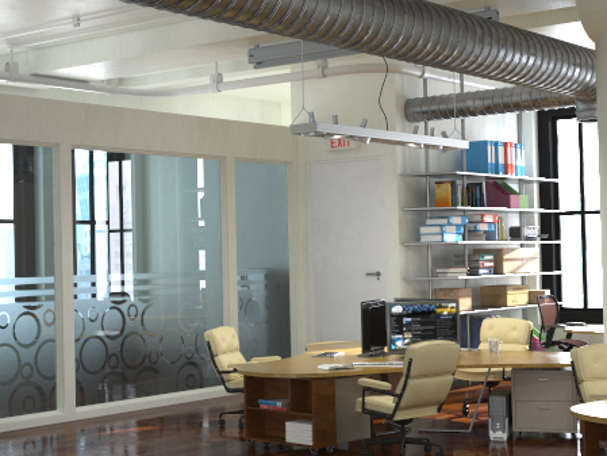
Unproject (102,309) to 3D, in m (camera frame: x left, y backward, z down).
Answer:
(2.29, -13.44, 0.92)

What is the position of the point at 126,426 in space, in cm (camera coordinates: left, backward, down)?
(185, -1242, 208)

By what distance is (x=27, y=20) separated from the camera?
517 inches

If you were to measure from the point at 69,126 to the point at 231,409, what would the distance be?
3737 mm

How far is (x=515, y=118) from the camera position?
18.7 metres

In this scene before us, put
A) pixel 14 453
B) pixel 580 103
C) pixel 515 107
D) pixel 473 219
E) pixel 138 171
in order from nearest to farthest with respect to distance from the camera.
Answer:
pixel 14 453
pixel 580 103
pixel 138 171
pixel 515 107
pixel 473 219

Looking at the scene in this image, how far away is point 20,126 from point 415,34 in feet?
15.7

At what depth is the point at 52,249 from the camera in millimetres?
12826

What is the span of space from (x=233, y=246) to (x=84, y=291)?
2667 millimetres

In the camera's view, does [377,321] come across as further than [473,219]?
No

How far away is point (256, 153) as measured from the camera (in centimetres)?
1581

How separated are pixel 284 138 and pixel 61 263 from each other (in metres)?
4.51

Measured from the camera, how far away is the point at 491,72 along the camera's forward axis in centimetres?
1094

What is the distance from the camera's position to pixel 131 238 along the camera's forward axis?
13.9 meters

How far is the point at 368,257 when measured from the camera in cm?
1601

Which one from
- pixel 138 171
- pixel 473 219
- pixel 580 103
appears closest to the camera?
pixel 580 103

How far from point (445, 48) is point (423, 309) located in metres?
2.91

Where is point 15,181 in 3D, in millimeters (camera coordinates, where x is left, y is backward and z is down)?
(3042, -12412, -488)

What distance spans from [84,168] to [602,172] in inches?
217

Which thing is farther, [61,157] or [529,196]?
[529,196]

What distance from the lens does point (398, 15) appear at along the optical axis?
9.31 metres

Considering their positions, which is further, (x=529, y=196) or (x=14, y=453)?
(x=529, y=196)

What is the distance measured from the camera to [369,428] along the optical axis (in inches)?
442
